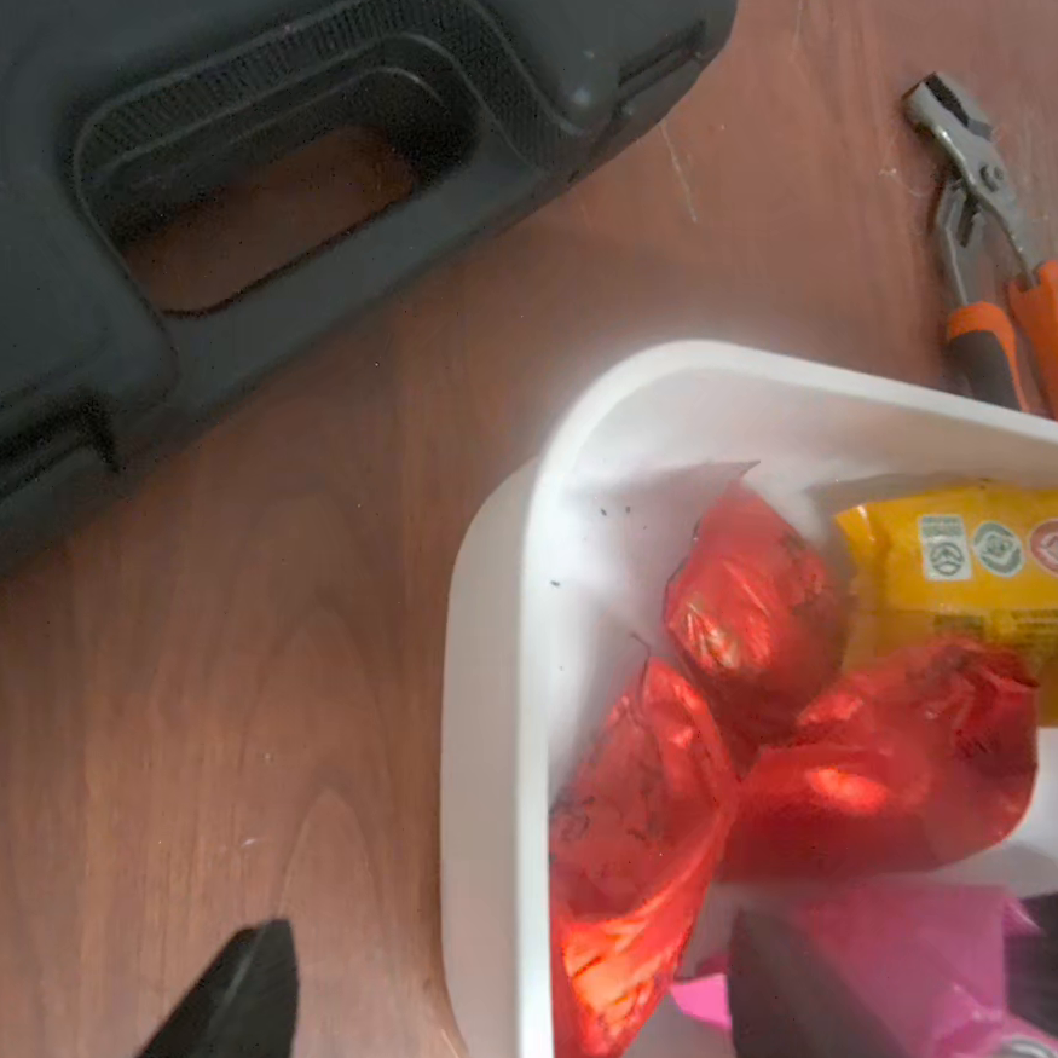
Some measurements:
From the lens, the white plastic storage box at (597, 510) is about 22.1cm away.
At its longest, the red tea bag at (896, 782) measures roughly 7.2cm.
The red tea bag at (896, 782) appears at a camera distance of 19.1cm.
